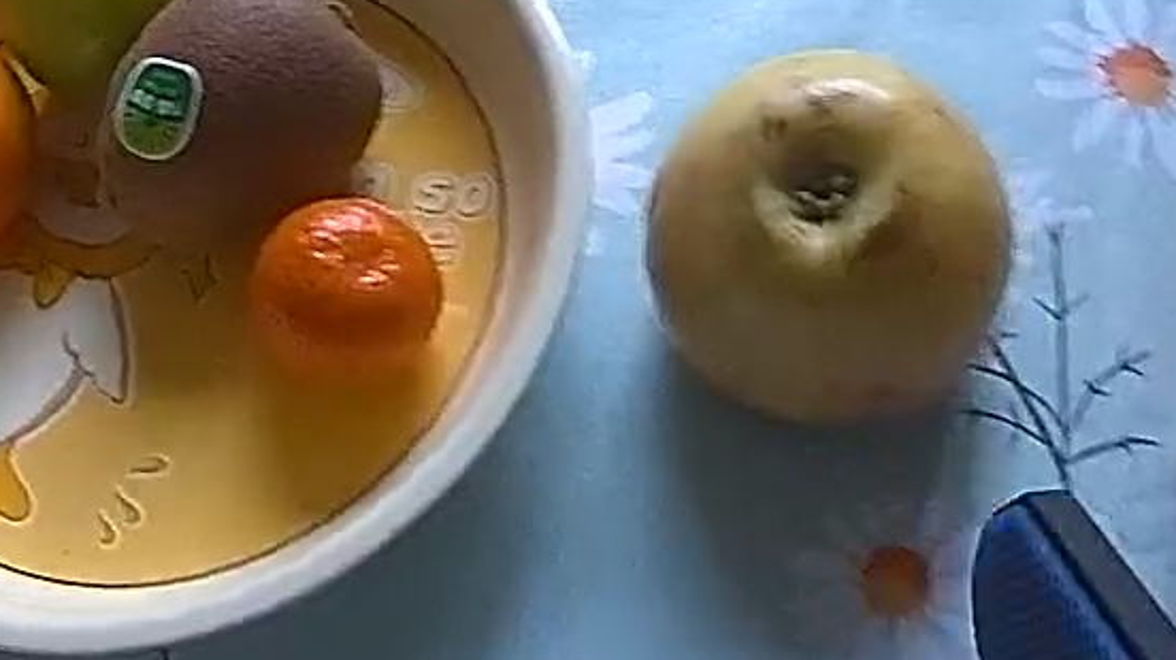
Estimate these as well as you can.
Prompt: Between the yellowish pear and the small mandarin, which is tinier in actual size?
Response: The small mandarin.

Prompt: Should the yellowish pear be moved right or left so that it lands in the horizontal middle of the photo?
Response: Left.

Prompt: If the robot picked up the small mandarin, would it need to carry it left or right to reach the yellowish pear?
Response: Right.

Prompt: For reaching the yellowish pear, does the brown kiwi go up or down in the picture?
Response: Down.

Prompt: Toward which side of the frame must the brown kiwi be moved to get to the yellowish pear? Say left or right.
Response: Right.

Prompt: In the image, going from the small mandarin to the brown kiwi, is the direction up or down?
Response: Up.

